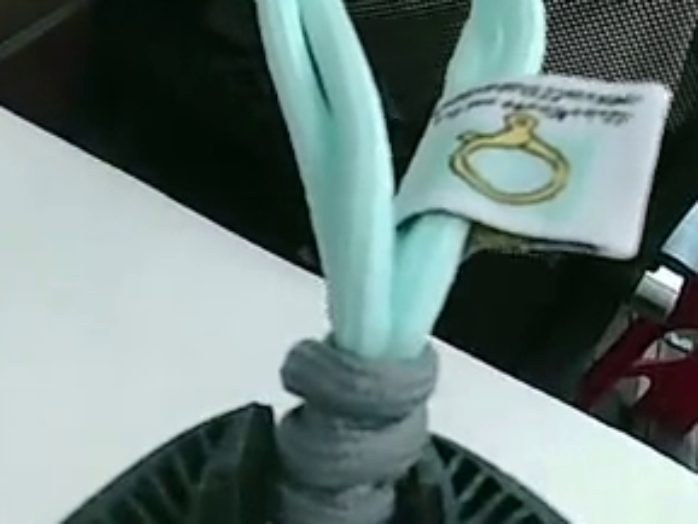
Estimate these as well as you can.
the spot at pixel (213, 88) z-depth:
0.794 m.
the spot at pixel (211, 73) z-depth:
0.790 m.
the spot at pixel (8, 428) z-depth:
0.379 m.
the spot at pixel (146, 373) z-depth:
0.420 m.
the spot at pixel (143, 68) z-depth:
0.811 m.
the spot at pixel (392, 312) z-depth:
0.123 m.
